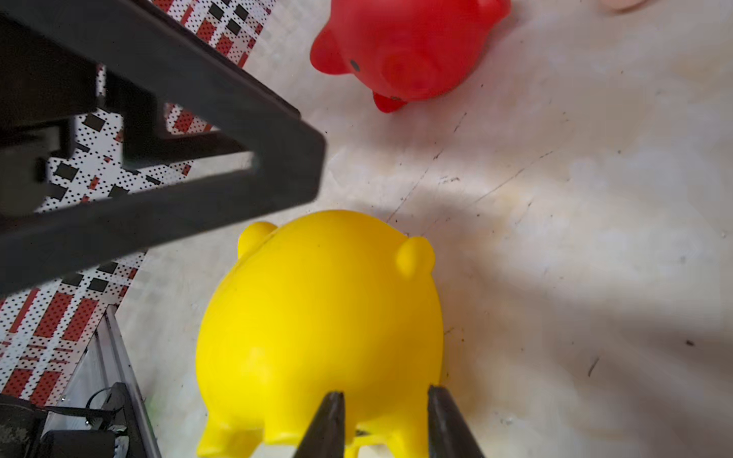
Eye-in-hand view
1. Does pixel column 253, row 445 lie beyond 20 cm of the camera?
no
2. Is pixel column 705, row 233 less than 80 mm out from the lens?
no
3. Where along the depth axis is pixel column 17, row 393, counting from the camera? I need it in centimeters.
~53.7 cm
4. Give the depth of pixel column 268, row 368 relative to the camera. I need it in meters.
~0.115 m
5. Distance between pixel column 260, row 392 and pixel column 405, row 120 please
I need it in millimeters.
~211 mm
